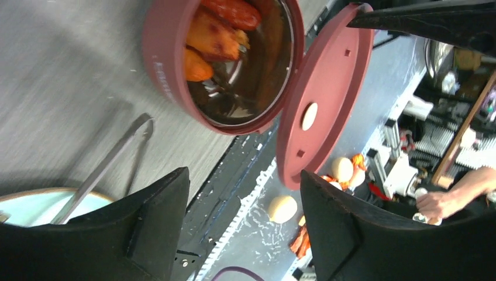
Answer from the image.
Q1. On which side of the lid at (322, 105), right or left as the camera sees it, should a brace go so it doesn't tip when the gripper pulls it sideways?
A1. left

Q2. Splitting the photo down the middle, which half would be wrong to throw away if the part of the bowl at (170, 70) is needed, right or left?
A2. left

